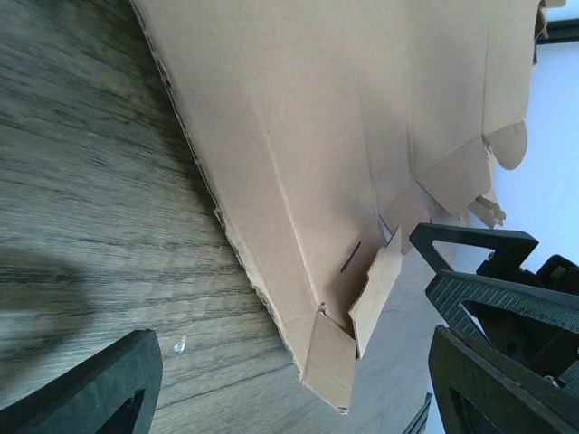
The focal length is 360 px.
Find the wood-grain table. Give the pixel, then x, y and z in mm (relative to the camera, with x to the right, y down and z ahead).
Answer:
[82,181], at (-54, -10, 91)

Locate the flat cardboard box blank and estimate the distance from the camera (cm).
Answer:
[344, 108], 20.1 cm

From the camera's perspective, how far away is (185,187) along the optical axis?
0.119m

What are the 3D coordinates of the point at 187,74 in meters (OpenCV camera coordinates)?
(-0.033, -0.046, 0.110)

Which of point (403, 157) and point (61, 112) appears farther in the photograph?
point (403, 157)

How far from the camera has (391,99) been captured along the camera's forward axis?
0.245 m

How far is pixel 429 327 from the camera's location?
1.826ft

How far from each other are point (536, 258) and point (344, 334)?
0.591 meters

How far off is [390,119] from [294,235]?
0.420 ft

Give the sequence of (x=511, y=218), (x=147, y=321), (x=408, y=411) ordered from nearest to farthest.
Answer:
(x=147, y=321) < (x=408, y=411) < (x=511, y=218)

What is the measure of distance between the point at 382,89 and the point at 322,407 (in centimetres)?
22.1

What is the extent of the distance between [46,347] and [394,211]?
0.254 m

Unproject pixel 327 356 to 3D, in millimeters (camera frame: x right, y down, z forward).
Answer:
(20, 77, 199)

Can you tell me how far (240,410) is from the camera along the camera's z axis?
165 mm

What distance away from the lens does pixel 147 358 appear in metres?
0.087

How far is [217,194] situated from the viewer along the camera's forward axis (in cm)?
12.7

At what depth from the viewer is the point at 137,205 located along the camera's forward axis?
4.12 inches

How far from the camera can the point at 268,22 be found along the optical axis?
0.138m

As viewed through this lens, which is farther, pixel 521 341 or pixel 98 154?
pixel 521 341
